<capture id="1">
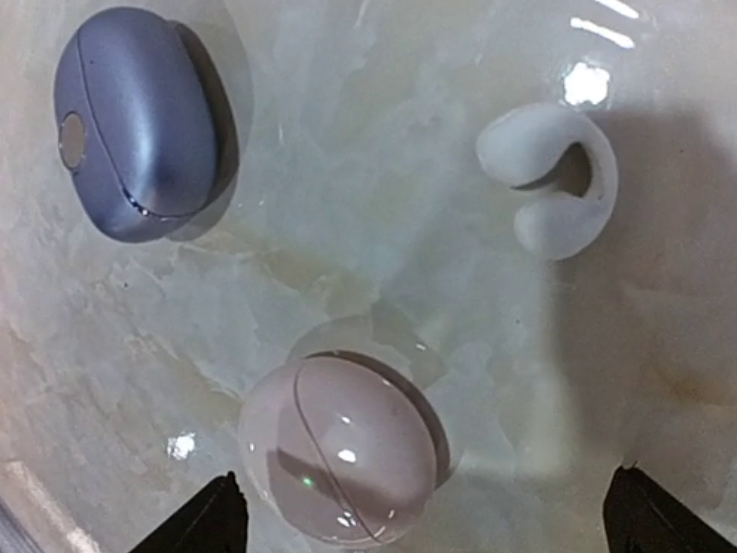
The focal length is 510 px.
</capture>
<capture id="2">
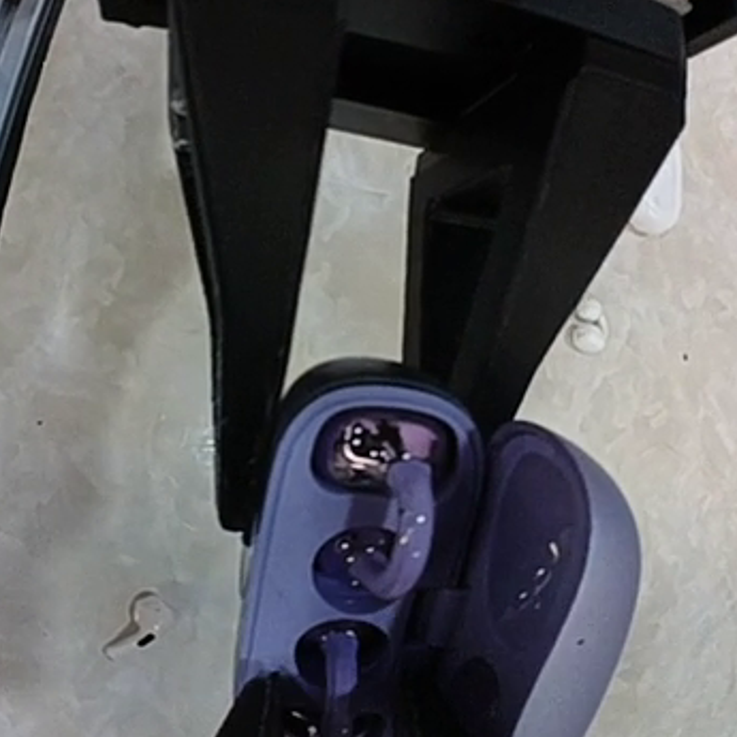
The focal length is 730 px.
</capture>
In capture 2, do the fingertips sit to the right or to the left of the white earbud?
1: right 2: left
1: right

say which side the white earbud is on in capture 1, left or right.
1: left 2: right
2: right

